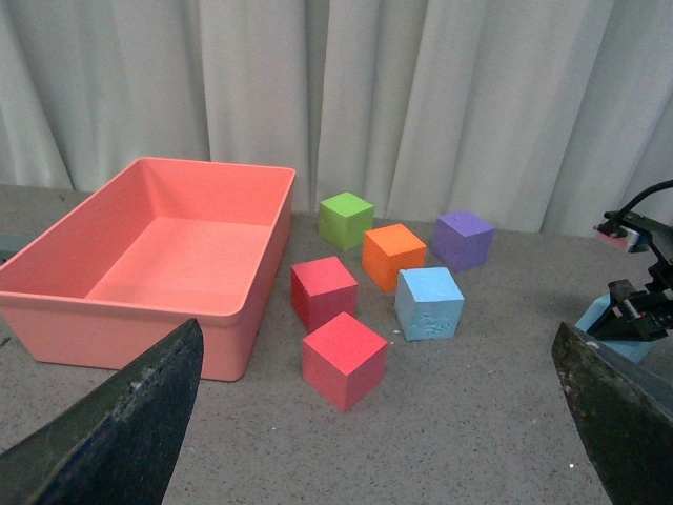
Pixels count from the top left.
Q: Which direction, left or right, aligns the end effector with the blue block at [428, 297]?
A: right
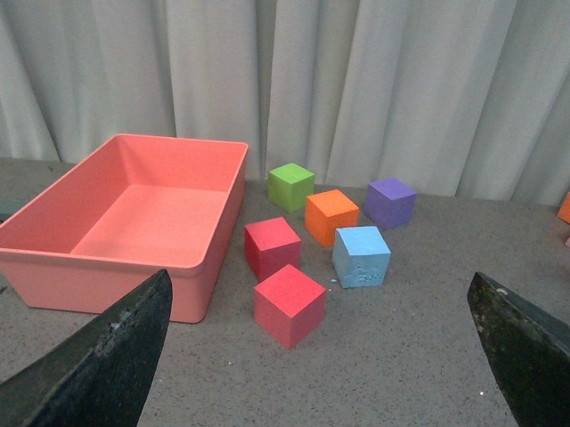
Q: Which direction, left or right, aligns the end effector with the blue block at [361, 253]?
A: right
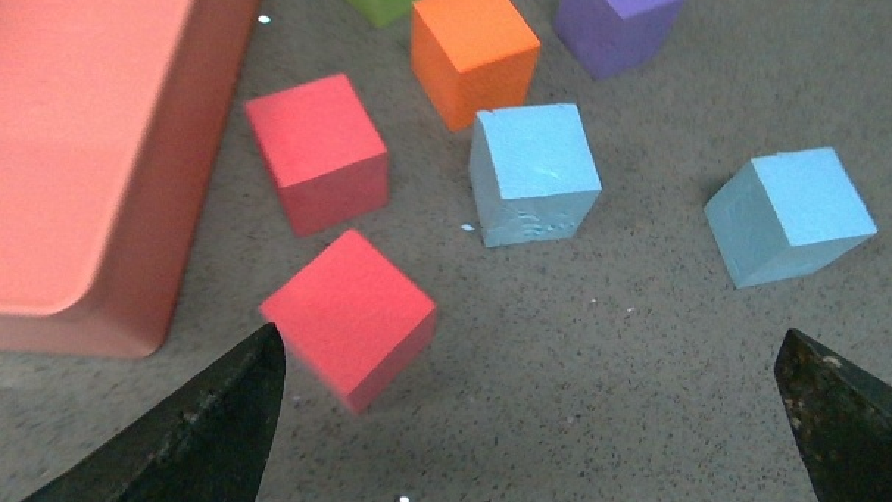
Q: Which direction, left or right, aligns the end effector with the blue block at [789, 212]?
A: right
